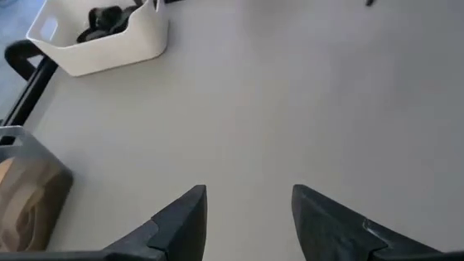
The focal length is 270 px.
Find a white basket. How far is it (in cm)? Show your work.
Location: (136, 45)
Edges: (27, 38), (166, 38)
Span in the image = 166 - 27 = 139 px
Actual span ≈ 20.5 cm
Depth = focal length * actual span / span in the image = 270 * 20.5 / 139 = 39.8 cm
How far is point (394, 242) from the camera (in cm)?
6.1
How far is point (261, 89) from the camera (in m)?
0.34
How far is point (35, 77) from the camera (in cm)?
44.9
